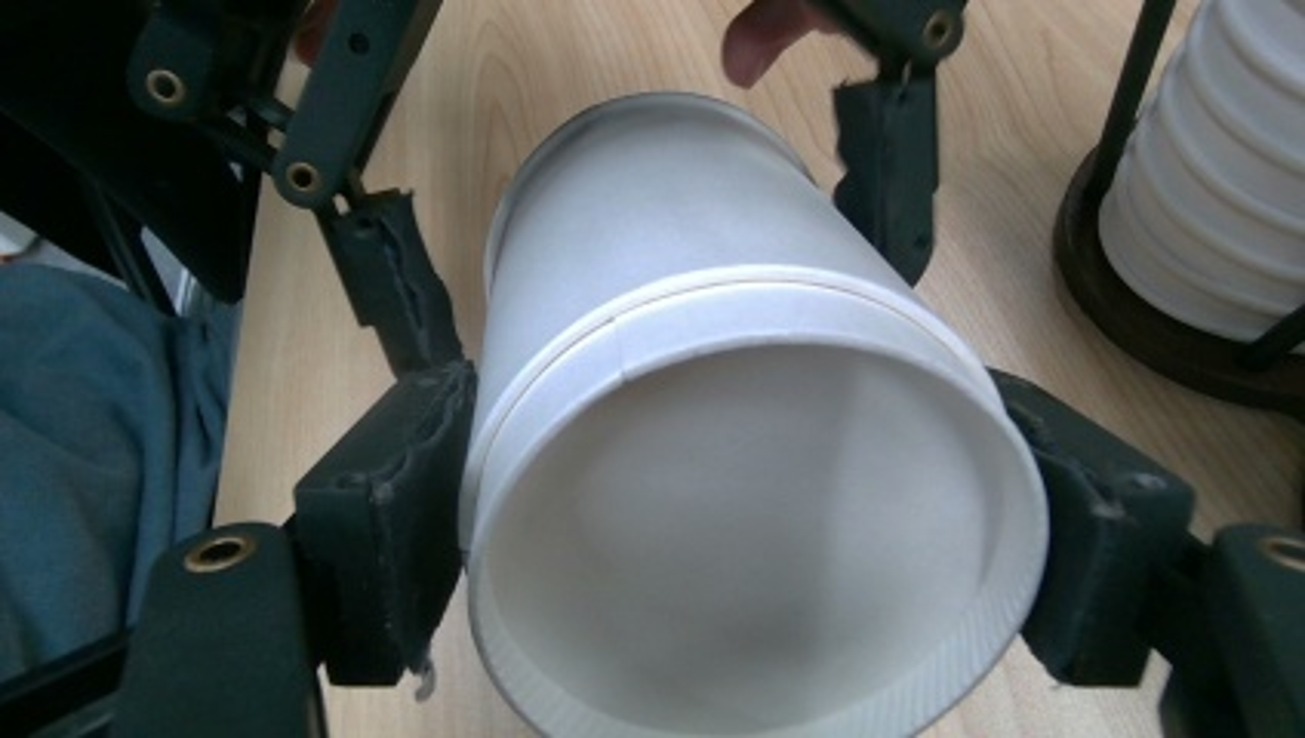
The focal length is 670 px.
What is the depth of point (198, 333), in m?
0.306
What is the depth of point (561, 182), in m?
0.099
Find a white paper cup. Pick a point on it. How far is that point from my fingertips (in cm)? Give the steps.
Where the fingertips would meet: pixel (703, 407), depth ≈ 11.2 cm
White paper cup: pixel (755, 505), depth ≈ 6.9 cm
Ahead = object depth - fingertip depth = 6.9 - 11.2 = -4.3 cm
Right of the fingertips ≈ 0.2 cm
Down from the fingertips ≈ 0.8 cm
Straight-line distance = √(ahead² + right² + down²) = √((-4.3)² + 0.2² + 0.8²) = 4.4 cm
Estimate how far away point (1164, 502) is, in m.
0.064
